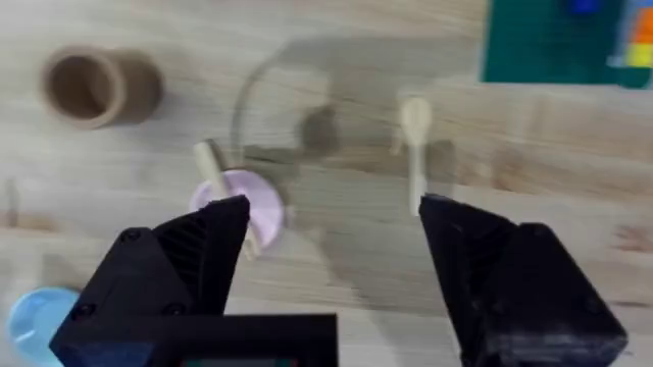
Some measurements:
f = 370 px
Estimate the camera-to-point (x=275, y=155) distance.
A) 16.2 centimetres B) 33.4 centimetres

B

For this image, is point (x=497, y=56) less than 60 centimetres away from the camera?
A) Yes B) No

A

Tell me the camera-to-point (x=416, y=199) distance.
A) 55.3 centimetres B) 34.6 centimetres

B

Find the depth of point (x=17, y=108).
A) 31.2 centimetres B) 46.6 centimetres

A

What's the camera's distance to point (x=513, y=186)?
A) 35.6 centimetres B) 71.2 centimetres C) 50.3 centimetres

A

